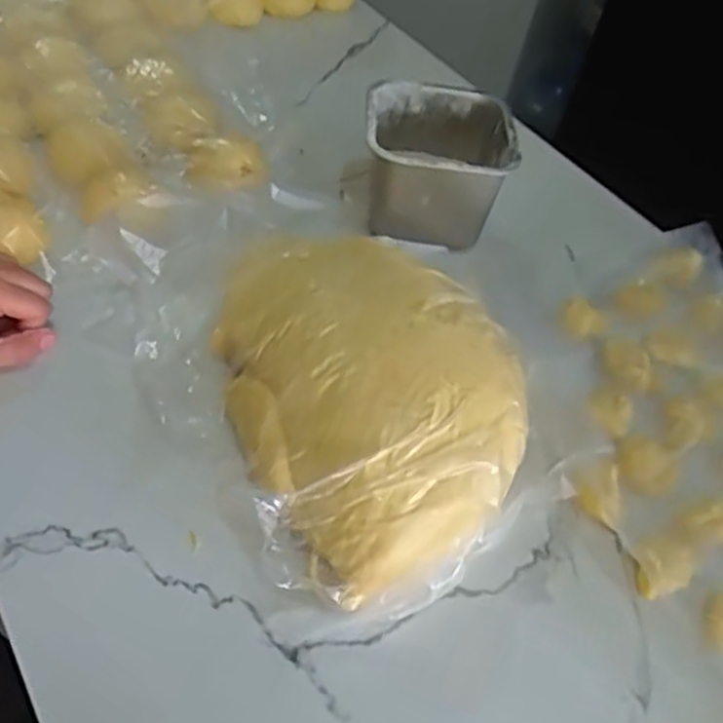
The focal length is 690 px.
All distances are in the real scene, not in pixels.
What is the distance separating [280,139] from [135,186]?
0.141 metres

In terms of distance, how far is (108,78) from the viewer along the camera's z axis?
24.37 inches

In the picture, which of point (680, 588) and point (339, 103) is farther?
point (339, 103)

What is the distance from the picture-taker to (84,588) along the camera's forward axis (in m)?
0.374

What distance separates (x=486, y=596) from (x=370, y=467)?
4.11 inches

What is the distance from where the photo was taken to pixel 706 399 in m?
0.489

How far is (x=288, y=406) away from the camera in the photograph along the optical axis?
41.3 centimetres

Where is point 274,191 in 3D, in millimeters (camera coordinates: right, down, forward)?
(-67, -132, 535)

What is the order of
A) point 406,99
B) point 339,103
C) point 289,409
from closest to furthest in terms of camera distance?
1. point 289,409
2. point 406,99
3. point 339,103

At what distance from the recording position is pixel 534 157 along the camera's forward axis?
2.309ft

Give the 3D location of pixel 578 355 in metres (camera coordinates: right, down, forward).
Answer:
(0.158, -0.005, 0.504)

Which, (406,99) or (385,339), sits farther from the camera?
(406,99)

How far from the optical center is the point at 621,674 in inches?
14.83

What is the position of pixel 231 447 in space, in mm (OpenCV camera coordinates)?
(-80, 53, 426)

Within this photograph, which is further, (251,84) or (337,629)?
(251,84)

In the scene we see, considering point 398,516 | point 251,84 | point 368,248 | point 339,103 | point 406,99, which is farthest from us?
point 339,103

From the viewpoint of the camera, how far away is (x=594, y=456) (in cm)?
44.1

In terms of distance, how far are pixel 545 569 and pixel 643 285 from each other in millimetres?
261

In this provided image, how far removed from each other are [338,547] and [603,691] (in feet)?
0.529

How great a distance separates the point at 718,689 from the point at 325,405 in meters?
0.261

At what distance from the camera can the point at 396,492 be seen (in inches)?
14.79

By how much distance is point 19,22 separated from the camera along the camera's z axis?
25.76 inches

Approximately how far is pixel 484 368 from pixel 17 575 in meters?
0.288
